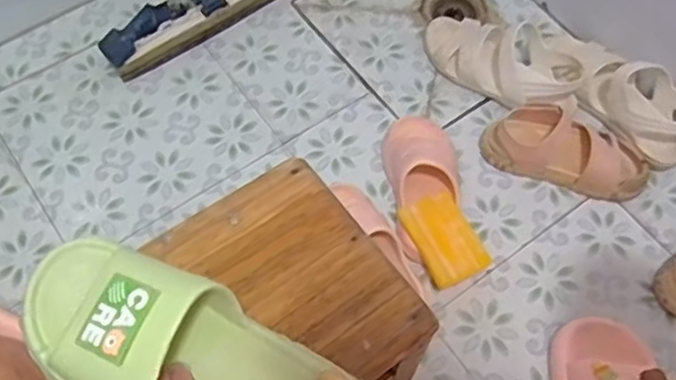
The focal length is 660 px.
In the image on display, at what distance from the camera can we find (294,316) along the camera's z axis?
0.53 m

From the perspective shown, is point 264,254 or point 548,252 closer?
point 264,254

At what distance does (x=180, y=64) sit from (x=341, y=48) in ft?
0.78

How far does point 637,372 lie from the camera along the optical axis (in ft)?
2.29

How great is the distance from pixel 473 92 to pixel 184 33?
42.8 cm

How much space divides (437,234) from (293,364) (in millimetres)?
344

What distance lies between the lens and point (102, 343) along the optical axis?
44.1cm

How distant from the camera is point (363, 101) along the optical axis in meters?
0.95

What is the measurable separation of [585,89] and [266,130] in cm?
45.2

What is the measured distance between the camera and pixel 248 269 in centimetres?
55.4

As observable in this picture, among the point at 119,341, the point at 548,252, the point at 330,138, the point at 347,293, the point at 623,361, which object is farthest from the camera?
the point at 330,138

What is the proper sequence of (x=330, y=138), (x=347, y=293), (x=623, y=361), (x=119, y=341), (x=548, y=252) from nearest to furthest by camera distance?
(x=119, y=341) → (x=347, y=293) → (x=623, y=361) → (x=548, y=252) → (x=330, y=138)

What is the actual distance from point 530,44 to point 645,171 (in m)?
0.24

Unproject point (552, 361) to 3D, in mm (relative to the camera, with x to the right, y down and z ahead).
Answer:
(245, 195, 752)

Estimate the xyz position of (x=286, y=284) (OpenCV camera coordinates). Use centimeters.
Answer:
(-4.2, 7.8, 54.6)

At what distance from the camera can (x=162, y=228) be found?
33.45 inches

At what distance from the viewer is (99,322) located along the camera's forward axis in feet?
1.48

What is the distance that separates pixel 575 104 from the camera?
93.6 cm

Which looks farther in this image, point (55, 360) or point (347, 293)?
point (347, 293)

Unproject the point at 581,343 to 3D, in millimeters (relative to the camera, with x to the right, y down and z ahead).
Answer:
(272, 172, 737)

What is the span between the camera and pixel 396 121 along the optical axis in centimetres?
91.6

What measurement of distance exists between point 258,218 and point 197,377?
0.15m

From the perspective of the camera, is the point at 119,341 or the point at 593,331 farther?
the point at 593,331
